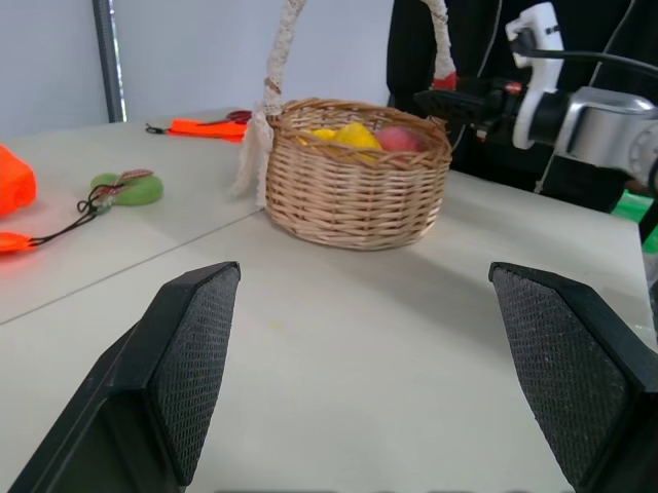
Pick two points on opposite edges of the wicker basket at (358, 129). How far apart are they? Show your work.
Real span ≈ 18.5 cm
Edge pixels: (265, 113), (449, 145)
Apparent span = √((449 - 265)² + (145 - 113)²) = 187 px
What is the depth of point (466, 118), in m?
0.39
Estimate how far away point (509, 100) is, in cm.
36.5
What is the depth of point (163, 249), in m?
0.35
